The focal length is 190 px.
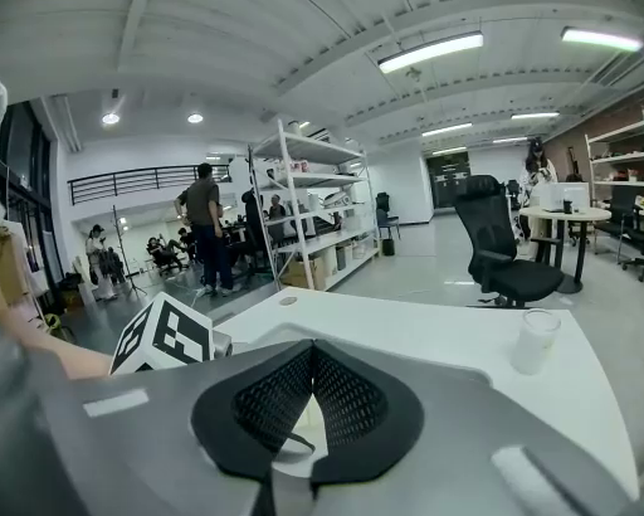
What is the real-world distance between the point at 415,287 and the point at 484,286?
1.017 m

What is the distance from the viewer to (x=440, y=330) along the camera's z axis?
291mm

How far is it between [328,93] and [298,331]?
124.42 inches

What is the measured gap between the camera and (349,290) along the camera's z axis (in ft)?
6.783

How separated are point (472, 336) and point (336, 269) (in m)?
1.911

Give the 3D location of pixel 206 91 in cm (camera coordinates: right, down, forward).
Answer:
(-125.5, -182.0, 144.9)

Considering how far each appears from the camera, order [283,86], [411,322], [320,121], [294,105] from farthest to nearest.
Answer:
1. [320,121]
2. [294,105]
3. [283,86]
4. [411,322]

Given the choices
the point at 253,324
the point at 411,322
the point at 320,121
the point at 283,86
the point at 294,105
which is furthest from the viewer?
the point at 320,121

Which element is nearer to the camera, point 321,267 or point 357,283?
point 321,267

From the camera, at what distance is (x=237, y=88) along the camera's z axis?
1.560 metres

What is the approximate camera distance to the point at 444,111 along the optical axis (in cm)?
289.2

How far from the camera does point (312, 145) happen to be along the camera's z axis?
1819 mm

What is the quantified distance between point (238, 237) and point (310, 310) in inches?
105.99

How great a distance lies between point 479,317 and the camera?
0.287 metres

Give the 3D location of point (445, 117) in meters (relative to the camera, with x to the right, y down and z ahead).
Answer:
(2.765, -3.093, 3.163)

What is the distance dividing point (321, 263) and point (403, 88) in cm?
294.9

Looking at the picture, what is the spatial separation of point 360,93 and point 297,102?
99.0 centimetres

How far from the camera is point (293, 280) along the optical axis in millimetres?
1903

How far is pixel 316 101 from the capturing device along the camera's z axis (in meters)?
2.384

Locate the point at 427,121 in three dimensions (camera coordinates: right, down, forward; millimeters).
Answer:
(2390, -3072, 3391)

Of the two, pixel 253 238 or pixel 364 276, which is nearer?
pixel 253 238

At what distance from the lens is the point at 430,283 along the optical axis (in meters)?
1.880
